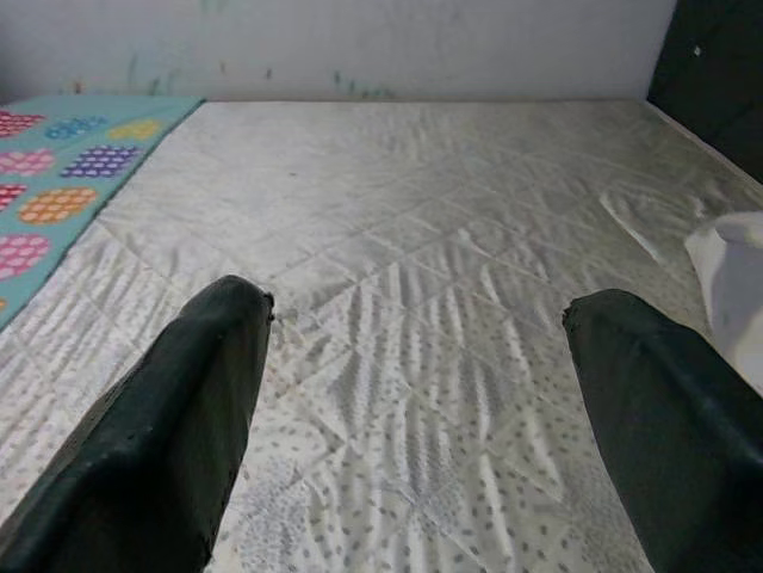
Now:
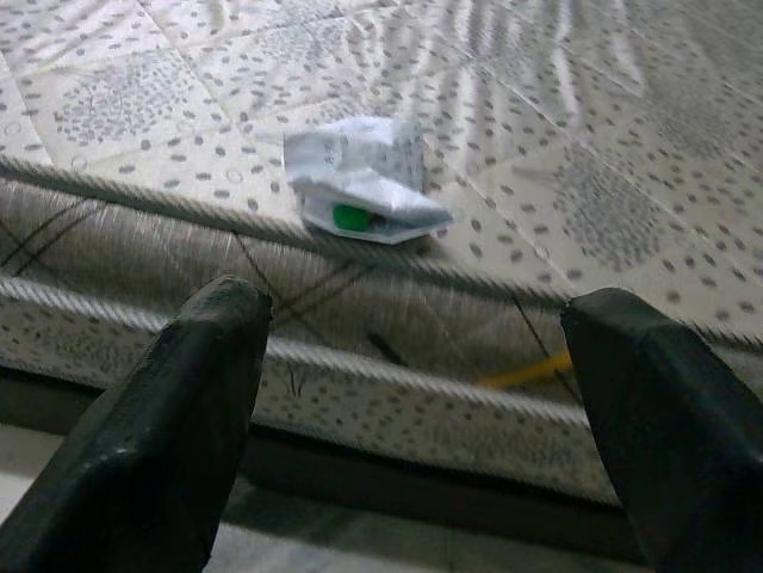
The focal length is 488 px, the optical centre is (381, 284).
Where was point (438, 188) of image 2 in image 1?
out of view
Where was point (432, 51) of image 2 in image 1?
[382, 504]
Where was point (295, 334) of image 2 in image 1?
out of view
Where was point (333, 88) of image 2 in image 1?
out of view
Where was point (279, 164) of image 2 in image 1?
out of view
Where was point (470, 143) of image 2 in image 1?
out of view
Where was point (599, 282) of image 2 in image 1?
out of view
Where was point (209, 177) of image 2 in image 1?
out of view
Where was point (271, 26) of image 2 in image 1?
[243, 518]
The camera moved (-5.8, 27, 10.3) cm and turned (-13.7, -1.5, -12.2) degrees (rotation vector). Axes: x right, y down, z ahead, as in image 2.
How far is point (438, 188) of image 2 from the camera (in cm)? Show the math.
In image 1: out of view, so can't triangulate
Depth ≈ 28.5 cm
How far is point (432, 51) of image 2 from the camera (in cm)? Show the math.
In image 1: (382, 504)
Lens distortion: small
Without the rotation = (382, 504) rotated by (13.7, 1.5, 12.2) degrees = (363, 373)
Shift in y = 373 − 51 = 322 px
Pixels from centre = 373 − 284 = 89 px
Depth = (focal length × move down − pixels from centre × move ahead) / shift = (488 × 27 − 89 × 10.3) / 322 = (13176 − 916.7) / 322 = 12259.3 / 322 = 38.1 cm
